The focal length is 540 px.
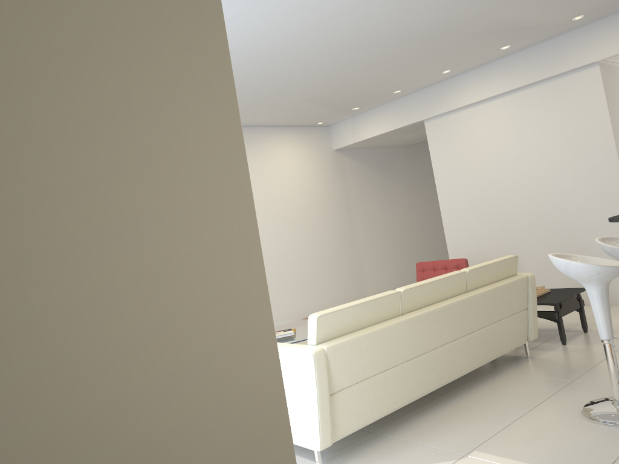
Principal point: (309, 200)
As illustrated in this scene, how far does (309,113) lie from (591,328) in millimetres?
4759

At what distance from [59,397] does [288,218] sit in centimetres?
767

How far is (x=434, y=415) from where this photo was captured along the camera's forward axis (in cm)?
375

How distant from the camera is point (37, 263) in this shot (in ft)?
2.75

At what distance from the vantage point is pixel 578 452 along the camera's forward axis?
9.47 feet

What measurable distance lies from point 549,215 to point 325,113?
356 centimetres

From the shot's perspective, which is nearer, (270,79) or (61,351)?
(61,351)

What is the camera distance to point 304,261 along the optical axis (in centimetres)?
857

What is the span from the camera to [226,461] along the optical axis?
988 millimetres

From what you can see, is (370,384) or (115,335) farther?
(370,384)

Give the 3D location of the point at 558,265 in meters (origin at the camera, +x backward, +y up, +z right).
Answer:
(-3.33, -0.40, 1.55)

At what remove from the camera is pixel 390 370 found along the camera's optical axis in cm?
350

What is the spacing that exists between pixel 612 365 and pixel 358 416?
1.59 meters

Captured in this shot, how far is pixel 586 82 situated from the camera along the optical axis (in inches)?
242

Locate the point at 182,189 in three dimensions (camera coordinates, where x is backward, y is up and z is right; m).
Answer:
(-1.02, 0.02, -0.24)

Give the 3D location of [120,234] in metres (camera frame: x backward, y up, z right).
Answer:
(-0.93, -0.06, -0.33)

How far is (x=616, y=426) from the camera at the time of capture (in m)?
3.11

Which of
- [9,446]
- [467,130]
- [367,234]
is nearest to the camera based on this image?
[9,446]

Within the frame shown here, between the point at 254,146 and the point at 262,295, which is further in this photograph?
the point at 254,146

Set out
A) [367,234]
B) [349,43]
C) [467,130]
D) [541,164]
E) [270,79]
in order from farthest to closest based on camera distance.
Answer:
[367,234], [467,130], [541,164], [270,79], [349,43]

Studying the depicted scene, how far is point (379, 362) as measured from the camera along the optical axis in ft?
11.2

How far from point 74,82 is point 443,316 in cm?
339

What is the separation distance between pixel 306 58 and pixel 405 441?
3.76 meters
